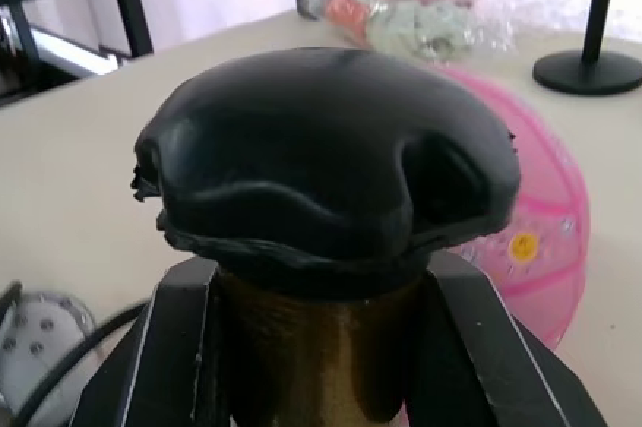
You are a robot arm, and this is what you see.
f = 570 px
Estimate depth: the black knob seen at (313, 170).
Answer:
5.8 centimeters
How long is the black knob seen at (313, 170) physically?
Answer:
4.6 centimeters
